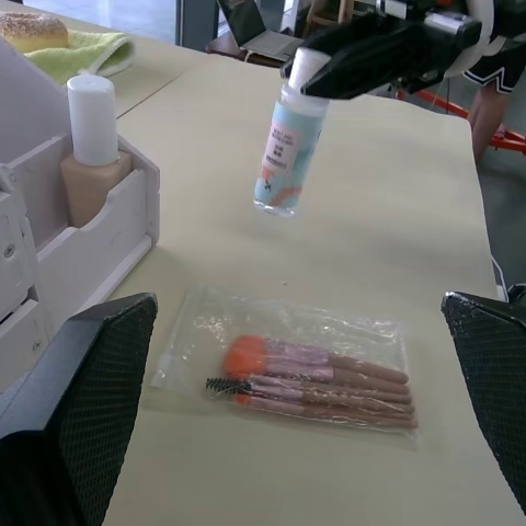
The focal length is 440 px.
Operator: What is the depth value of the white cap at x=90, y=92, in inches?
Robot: ~9.0 in
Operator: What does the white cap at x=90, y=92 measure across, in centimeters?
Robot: ~2.3 cm
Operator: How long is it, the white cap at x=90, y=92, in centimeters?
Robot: ~4.9 cm
